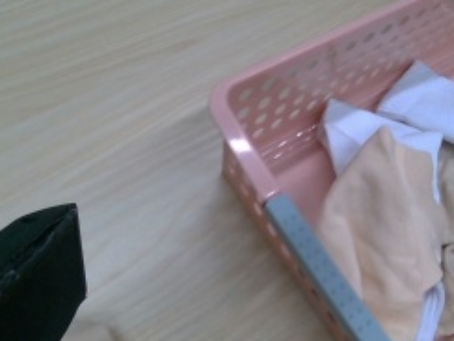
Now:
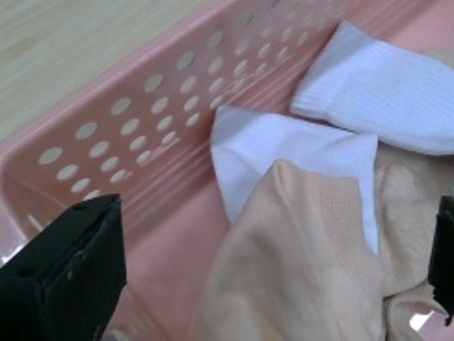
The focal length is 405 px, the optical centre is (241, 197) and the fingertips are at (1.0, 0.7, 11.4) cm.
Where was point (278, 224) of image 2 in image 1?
[382, 166]
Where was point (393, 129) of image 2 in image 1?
[453, 131]
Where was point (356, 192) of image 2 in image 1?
[429, 163]
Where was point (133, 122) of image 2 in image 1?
[268, 99]
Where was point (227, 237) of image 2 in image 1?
[339, 178]
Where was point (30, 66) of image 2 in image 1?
[189, 58]
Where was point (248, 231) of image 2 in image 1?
[360, 170]
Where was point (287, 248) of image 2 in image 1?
[387, 182]
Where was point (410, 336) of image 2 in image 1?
out of view
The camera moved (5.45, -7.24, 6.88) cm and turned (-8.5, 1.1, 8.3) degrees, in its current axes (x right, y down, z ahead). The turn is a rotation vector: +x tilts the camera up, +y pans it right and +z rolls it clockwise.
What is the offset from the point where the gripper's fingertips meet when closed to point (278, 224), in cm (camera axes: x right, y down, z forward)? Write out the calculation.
Match in image 1: (382, 166)
Lens distortion: small
Without the rotation = (382, 166) rotated by (8.5, -1.1, -8.3) degrees = (366, 85)
Parallax in y = 85 - 224 = -139 px
Pixels from centre = 85 - 197 = -112 px
Depth = (focal length × move down - pixels from centre × move ahead) / parallax = (405 × (-7.24) - (-112) × 6.88) / (-139) = (-2932.2 - (-770.56)) / (-139) = -2161.64 / (-139) = 15.6 cm
Right of the camera = (x - centre x) × depth / focal length = (278 - 241) × 15.6 / 405 = 1.4 cm
Down from the camera = (y - centre y) × depth / focal length = (224 - 197) × 15.6 / 405 = 1.0 cm
From the fingertips = (right, down, depth) - fingertips = (1.4, 1.0, 15.6) - (1.0, 0.7, 11.4) = (0.4, 0.3, 4.2) cm
If I closed now, would that point be between the fingertips? no
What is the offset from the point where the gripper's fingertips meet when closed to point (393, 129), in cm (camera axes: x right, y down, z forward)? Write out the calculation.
Match in image 1: (453, 131)
Lens distortion: small
Without the rotation = (453, 131) rotated by (8.5, -1.1, -8.3) degrees = (435, 38)
Parallax in y = 38 - 129 = -91 px
Pixels from centre = 38 - 197 = -159 px
Depth = (focal length × move down - pixels from centre × move ahead) / parallax = (405 × (-7.24) - (-159) × 6.88) / (-91) = (-2932.2 - (-1093.92)) / (-91) = -1838.28 / (-91) = 20.2 cm
Right of the camera = (x - centre x) × depth / focal length = (393 - 241) × 20.2 / 405 = 7.6 cm
Down from the camera = (y - centre y) × depth / focal length = (129 - 197) × 20.2 / 405 = -3.4 cm
From the fingertips = (right, down, depth) - fingertips = (7.6, -3.4, 20.2) - (1.0, 0.7, 11.4) = (6.6, -4.1, 8.8) cm
If I closed now, would that point be between the fingertips? no
